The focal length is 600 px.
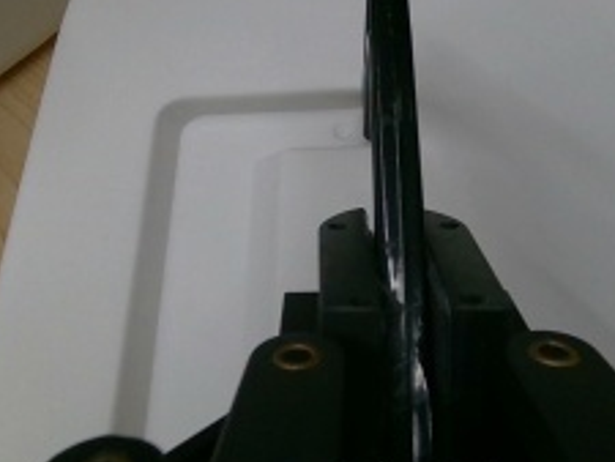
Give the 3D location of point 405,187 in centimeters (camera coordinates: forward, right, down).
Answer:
(9.0, 1.5, -0.7)

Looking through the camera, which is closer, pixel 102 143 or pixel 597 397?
pixel 597 397

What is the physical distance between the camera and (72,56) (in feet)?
0.624

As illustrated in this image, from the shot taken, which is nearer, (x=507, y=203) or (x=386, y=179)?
(x=386, y=179)

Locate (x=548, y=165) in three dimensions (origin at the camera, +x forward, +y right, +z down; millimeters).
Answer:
(163, 68, -18)

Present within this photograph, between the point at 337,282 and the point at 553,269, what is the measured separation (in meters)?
0.094

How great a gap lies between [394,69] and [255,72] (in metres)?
0.088

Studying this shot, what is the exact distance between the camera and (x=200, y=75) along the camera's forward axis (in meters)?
0.179

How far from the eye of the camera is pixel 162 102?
0.179m

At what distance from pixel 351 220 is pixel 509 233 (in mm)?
70

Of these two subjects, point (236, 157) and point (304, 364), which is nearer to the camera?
point (304, 364)

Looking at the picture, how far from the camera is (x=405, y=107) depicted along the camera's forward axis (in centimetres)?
9.4

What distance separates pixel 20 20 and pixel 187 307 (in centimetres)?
12.1

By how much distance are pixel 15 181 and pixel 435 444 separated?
178 mm

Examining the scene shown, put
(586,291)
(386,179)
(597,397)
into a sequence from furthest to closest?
1. (586,291)
2. (386,179)
3. (597,397)

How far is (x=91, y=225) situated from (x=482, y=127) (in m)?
0.115

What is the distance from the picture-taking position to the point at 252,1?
0.611 ft

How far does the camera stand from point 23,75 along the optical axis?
21.9cm

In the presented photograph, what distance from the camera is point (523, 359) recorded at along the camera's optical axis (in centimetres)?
6.7

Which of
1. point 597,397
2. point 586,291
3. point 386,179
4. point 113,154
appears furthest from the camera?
point 113,154

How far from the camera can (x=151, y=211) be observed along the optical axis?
0.170 meters

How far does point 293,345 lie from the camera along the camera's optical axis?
0.072 metres

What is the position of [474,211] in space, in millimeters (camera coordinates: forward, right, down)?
(163, 46, -5)
